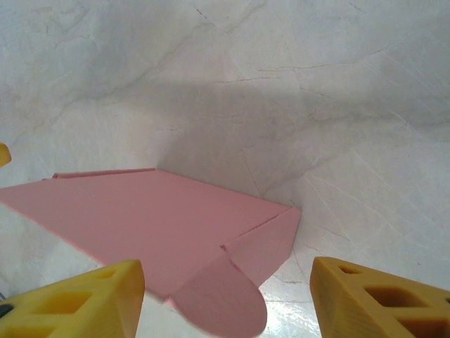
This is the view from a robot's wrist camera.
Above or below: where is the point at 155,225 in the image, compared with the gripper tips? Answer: Above.
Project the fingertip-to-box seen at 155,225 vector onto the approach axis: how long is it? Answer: 0.051 m.
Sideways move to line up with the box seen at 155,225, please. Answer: Left 0.037 m.
